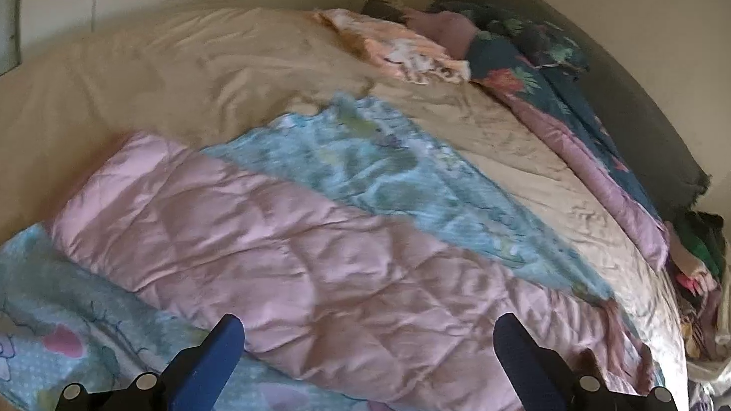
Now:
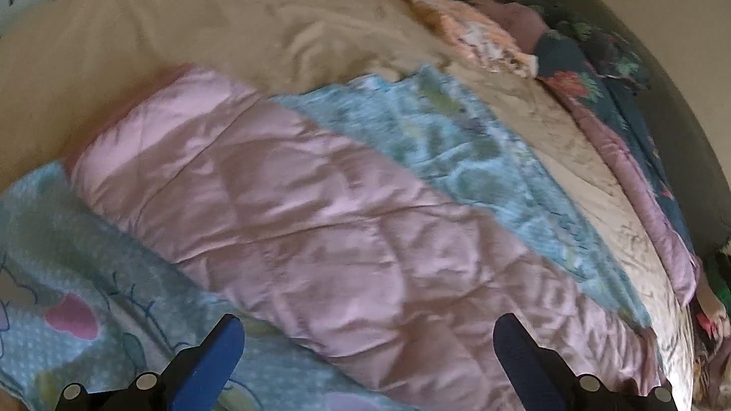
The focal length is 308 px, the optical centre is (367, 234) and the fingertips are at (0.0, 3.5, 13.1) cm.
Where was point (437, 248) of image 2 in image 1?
[345, 256]
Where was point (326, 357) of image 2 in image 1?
[253, 353]
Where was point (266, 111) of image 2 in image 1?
[195, 164]
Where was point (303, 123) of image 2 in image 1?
[226, 169]
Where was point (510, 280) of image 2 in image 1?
[425, 274]
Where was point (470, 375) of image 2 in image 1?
[381, 359]
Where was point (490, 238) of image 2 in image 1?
[402, 241]
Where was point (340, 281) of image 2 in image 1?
[254, 291]
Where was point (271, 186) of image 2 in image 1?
[200, 224]
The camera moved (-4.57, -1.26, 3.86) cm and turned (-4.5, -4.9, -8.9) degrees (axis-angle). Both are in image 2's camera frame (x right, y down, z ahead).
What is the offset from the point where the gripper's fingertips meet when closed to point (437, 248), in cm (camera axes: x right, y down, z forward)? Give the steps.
Match in image 1: (345, 256)
Lens distortion: small
With the camera's turn undone = (345, 256) rotated by (4.5, 4.9, 8.9) degrees = (370, 230)
Shift in x = 370 - 437 = -67 px
Pixels from centre = 370 - 367 = 3 px
Depth = (focal length * move right - pixels from centre * move ahead) / shift = (308 * (-4.57) - 3 * 3.86) / (-67) = (-1407.56 - 11.58) / (-67) = -1419.14 / (-67) = 21.2 cm
Right of the camera = (x - centre x) * depth / focal length = (437 - 367) * 21.2 / 308 = 4.8 cm
Down from the camera = (y - centre y) * depth / focal length = (248 - 234) * 21.2 / 308 = 1.0 cm
From the fingertips = (right, down, depth) - fingertips = (4.8, 1.0, 21.2) - (0.0, 3.5, 13.1) = (4.8, -2.5, 8.1) cm
Between the fingers? no
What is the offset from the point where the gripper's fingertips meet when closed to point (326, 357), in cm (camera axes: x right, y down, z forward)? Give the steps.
Match in image 1: (253, 353)
Lens distortion: too large to triangulate
Estimated depth ≈ 15.1 cm
Right of the camera ≈ -2.2 cm
Down from the camera ≈ 6.4 cm
From the fingertips = (right, down, depth) - fingertips = (-2.2, 6.4, 15.1) - (0.0, 3.5, 13.1) = (-2.2, 2.9, 2.0) cm
Between the fingers? no
